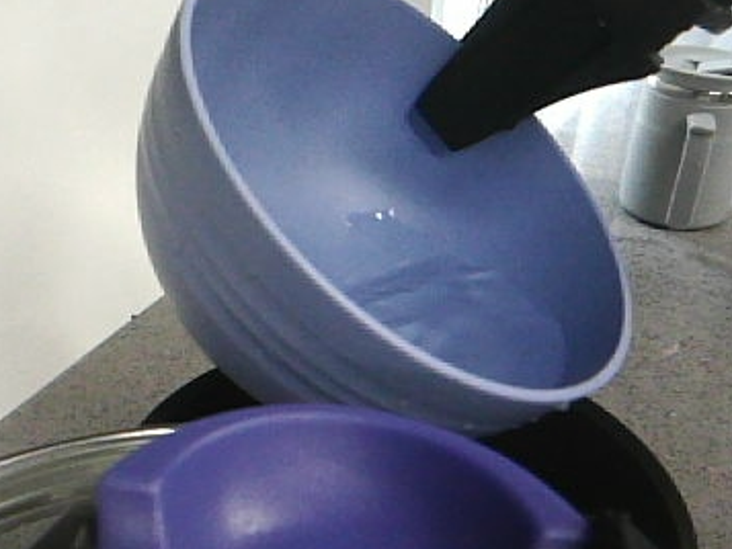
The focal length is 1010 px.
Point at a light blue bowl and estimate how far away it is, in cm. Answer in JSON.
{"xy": [345, 261], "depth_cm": 31.5}
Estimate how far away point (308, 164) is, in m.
0.317
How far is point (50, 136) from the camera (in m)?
0.516
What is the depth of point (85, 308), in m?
0.585
